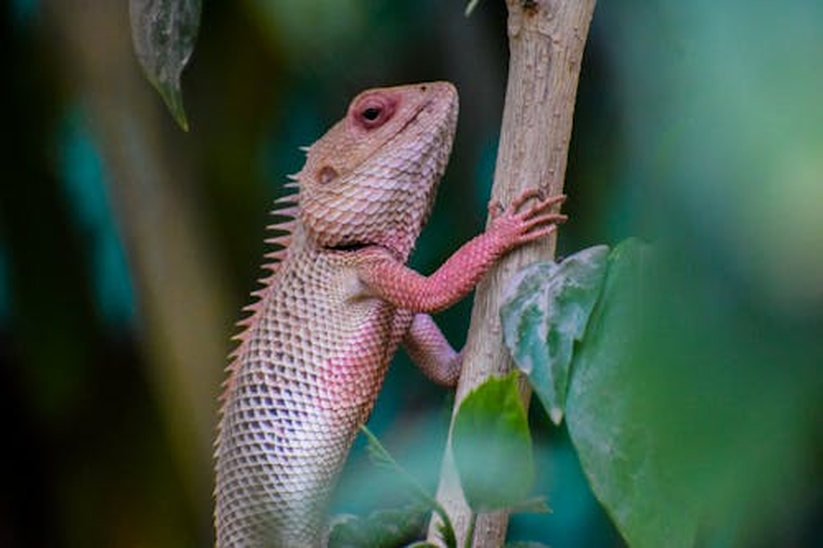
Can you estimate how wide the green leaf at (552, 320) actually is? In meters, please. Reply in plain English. 0.014 m
